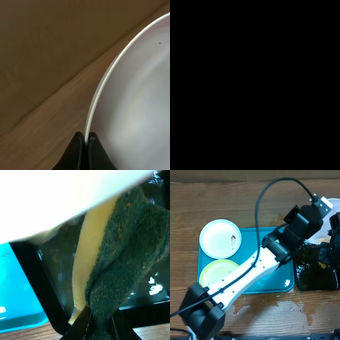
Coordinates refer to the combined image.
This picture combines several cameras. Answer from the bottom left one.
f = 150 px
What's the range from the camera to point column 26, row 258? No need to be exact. About 20 centimetres
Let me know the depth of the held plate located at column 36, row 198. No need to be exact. About 19 centimetres
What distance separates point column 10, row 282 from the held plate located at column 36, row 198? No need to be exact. About 14 centimetres
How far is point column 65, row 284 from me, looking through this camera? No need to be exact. About 23 centimetres
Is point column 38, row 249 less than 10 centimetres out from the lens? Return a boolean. False
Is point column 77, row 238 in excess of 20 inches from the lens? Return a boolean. False
